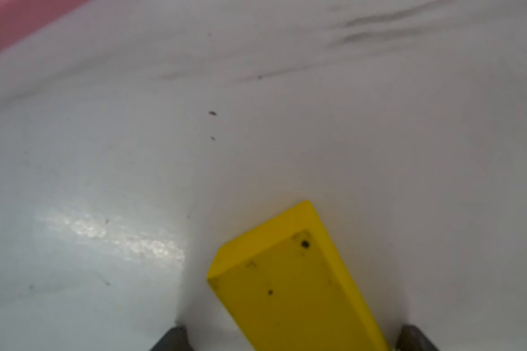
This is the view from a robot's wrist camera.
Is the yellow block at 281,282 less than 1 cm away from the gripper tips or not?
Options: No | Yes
No
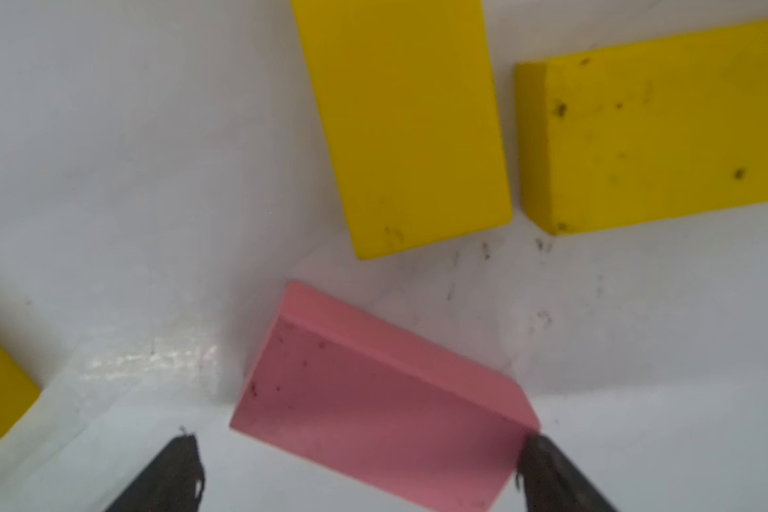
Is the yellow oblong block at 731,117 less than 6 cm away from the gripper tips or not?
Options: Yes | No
No
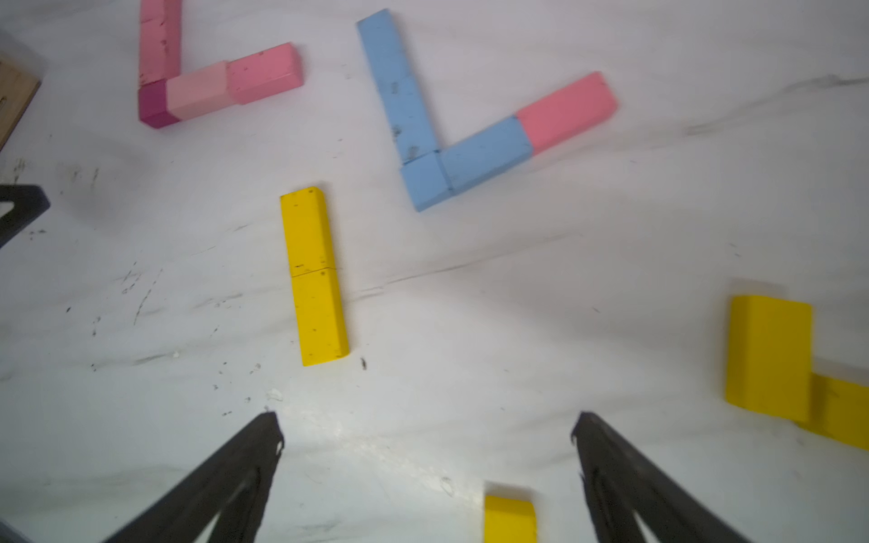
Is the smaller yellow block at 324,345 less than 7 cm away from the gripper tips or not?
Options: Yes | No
No
